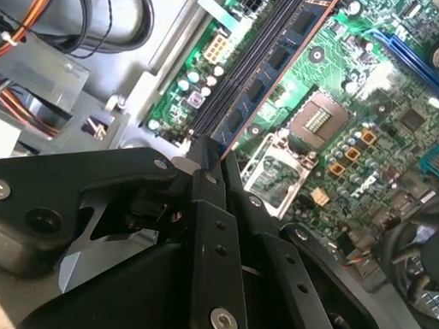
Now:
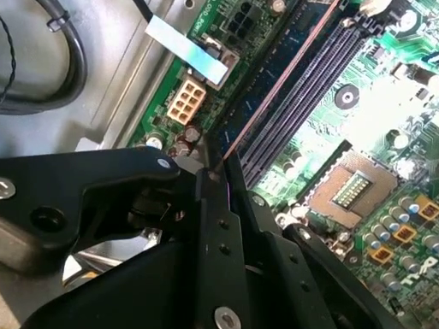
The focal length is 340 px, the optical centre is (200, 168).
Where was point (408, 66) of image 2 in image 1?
[355, 36]
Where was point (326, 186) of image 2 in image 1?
[301, 116]
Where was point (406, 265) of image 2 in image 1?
[354, 179]
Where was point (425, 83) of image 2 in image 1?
[365, 48]
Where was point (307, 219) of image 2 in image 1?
[288, 139]
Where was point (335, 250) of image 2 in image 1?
[306, 165]
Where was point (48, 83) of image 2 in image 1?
[126, 33]
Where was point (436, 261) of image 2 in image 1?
[374, 179]
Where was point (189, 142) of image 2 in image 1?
[216, 76]
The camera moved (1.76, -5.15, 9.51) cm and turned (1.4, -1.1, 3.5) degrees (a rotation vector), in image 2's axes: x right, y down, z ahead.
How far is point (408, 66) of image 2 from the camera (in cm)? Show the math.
Same point in image 1: (355, 36)
Lens distortion: small
Corrected for the turn = (355, 36) rotated by (-1.4, 1.1, -3.5) degrees = (353, 35)
Shift in x = 353 − 408 = -55 px
Pixels from centre = 353 − 200 = 153 px
Depth = (focal length × move right − pixels from centre × move ahead) / shift = (340 × 1.76 − 153 × 9.51) / (-55) = (598.4 − 1455.03) / (-55) = -856.63 / (-55) = 15.6 cm
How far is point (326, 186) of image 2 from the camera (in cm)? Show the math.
Same point in image 1: (301, 116)
Lens distortion: small
Corrected for the turn = (301, 116) rotated by (-1.4, 1.1, -3.5) degrees = (305, 118)
Shift in y = 118 − 186 = -68 px
Pixels from centre = 118 − 168 = -50 px
Depth = (focal length × move down − pixels from centre × move ahead) / shift = (340 × (-5.15) − (-50) × 9.51) / (-68) = (-1751 − (-475.5)) / (-68) = -1275.5 / (-68) = 18.8 cm
